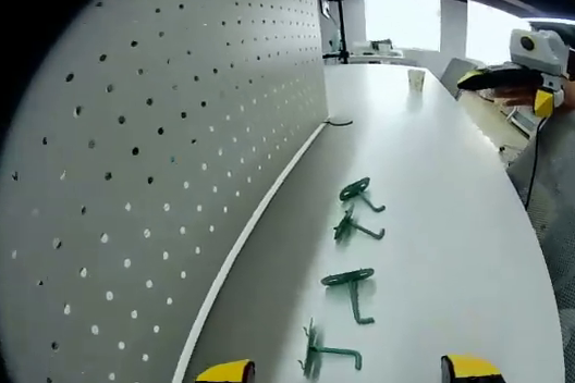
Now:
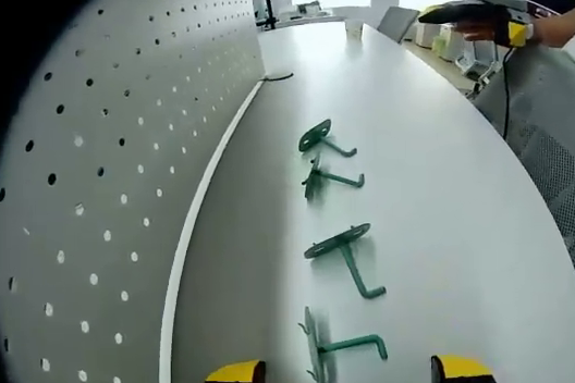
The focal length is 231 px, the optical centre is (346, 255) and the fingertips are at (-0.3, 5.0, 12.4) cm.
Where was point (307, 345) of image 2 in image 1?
[305, 345]
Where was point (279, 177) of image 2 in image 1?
[318, 216]
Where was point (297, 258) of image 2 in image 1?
[316, 284]
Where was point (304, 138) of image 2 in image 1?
[345, 190]
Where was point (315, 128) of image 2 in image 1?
[355, 184]
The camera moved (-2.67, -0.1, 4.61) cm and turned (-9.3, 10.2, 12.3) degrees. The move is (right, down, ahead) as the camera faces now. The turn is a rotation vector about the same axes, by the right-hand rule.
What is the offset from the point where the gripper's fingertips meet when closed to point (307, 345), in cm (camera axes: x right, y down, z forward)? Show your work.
In image 1: (305, 345)
Lens distortion: too large to triangulate
Depth by eye ≈ 12.5 cm
Right of the camera ≈ -2.2 cm
Down from the camera ≈ 5.2 cm
From the fingertips = (right, down, depth) − fingertips = (-2.2, 5.2, 12.5) − (-0.3, 5.0, 12.4) = (-1.9, 0.2, 0.1) cm
If I closed now, would that point be between the fingertips? yes
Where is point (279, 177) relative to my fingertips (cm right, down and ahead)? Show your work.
In image 1: (318, 216)
Lens distortion: too large to triangulate
Depth by eye ≈ 18.7 cm
Right of the camera ≈ -5.9 cm
Down from the camera ≈ -6.7 cm
From the fingertips = (right, down, depth) − fingertips = (-5.9, -6.7, 18.7) − (-0.3, 5.0, 12.4) = (-5.6, -11.7, 6.3) cm
If I closed now, would that point be between the fingertips? no
